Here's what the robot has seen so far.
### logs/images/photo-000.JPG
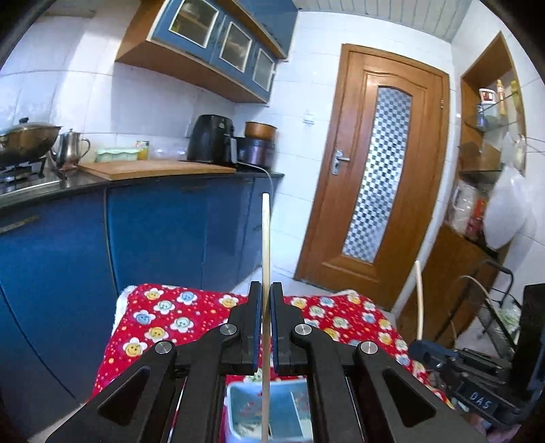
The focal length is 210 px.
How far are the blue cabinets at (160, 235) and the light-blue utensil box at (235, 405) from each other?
approx 643 millimetres

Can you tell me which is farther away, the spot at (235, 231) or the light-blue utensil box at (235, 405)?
I'd go with the spot at (235, 231).

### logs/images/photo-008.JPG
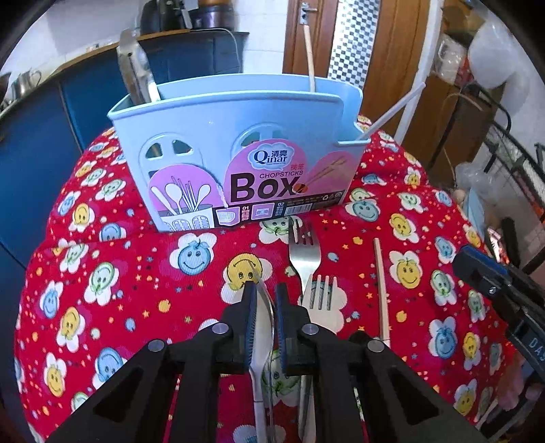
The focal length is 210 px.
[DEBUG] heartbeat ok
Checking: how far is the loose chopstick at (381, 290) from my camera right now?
Maybe 138 millimetres.

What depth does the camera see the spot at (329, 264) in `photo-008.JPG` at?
Maybe 154 millimetres.

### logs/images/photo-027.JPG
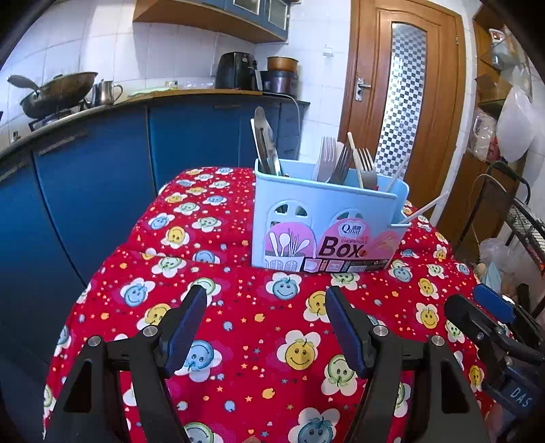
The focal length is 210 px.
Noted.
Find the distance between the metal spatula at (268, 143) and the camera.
Approximately 213 millimetres.

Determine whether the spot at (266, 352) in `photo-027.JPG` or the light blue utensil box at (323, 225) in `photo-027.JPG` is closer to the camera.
The spot at (266, 352) in `photo-027.JPG`, I think.

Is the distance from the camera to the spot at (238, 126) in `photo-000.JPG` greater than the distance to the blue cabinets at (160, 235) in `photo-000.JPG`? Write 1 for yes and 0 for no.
1

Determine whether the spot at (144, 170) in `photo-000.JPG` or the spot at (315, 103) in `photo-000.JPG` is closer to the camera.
The spot at (144, 170) in `photo-000.JPG` is in front.

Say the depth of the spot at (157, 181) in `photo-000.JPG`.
Depth: 579 millimetres.

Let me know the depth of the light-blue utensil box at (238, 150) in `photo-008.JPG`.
It's about 121 millimetres away.

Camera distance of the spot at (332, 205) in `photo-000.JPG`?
Roughly 1425 millimetres from the viewpoint.

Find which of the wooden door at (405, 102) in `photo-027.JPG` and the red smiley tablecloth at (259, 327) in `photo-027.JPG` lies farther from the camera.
Farther: the wooden door

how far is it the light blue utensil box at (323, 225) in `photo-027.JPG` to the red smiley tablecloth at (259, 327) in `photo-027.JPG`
Roughly 115 millimetres in a straight line.

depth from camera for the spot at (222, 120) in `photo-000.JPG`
Depth: 1016 millimetres.

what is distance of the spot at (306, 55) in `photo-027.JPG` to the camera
The depth is 1144 millimetres.

